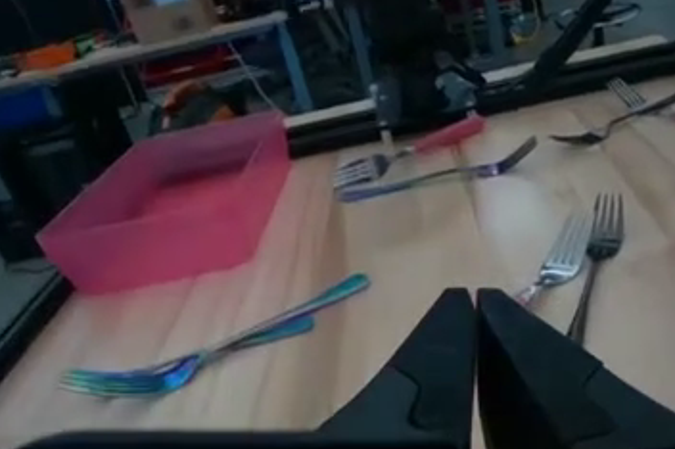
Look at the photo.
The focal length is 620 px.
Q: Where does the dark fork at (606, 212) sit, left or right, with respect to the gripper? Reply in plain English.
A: To bring the tool in line with the dark fork at (606, 212), nudge it right.
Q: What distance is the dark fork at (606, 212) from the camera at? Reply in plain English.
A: Seen from the camera, the dark fork at (606, 212) lies at a depth of 19.5 in.
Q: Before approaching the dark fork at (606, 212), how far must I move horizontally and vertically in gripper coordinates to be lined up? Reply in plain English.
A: To line the gripper up with the dark fork at (606, 212) in its own frame, it should move 5.1 in right and 4.4 in down.
